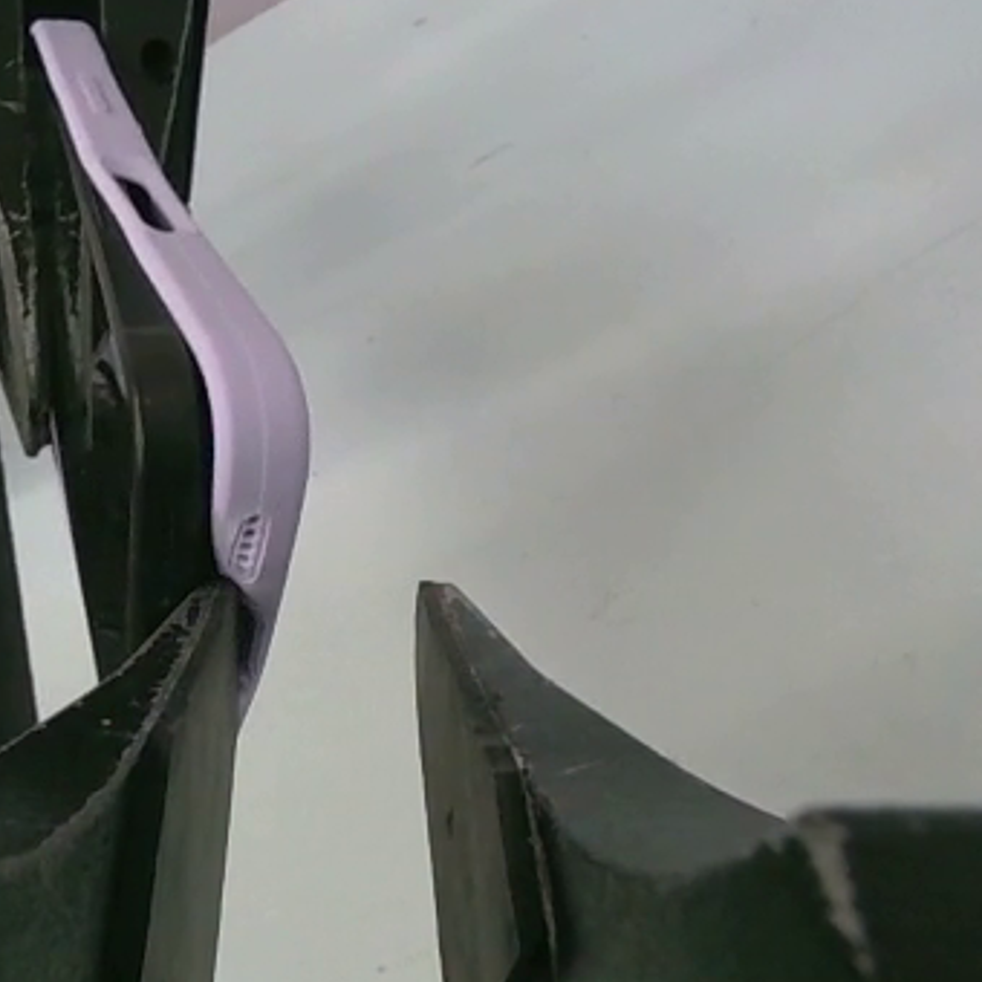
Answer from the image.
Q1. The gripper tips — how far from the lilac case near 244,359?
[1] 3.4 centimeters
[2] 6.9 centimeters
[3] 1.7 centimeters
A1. 1

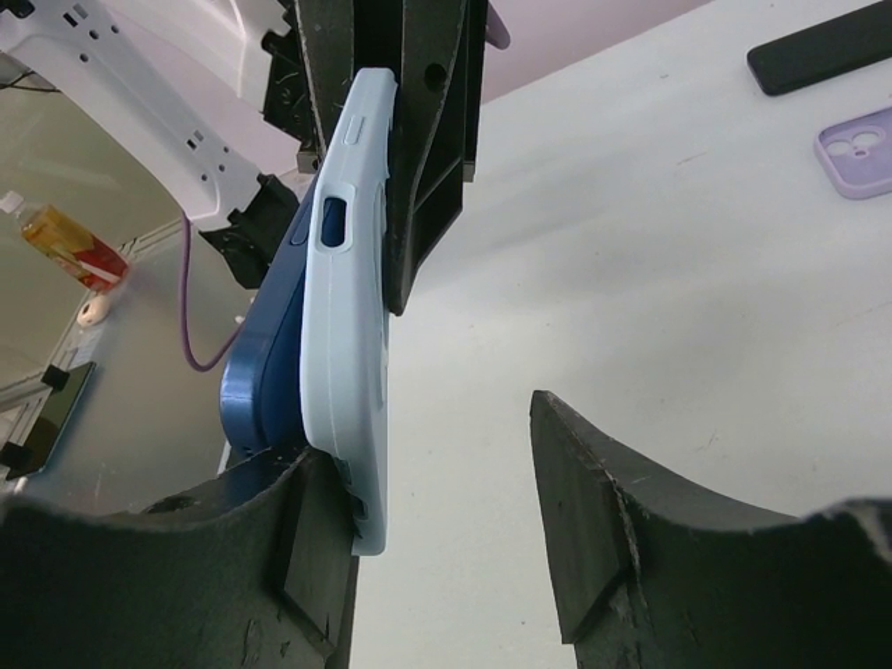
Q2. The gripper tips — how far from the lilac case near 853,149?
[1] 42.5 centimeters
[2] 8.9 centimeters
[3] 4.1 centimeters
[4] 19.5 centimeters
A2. 1

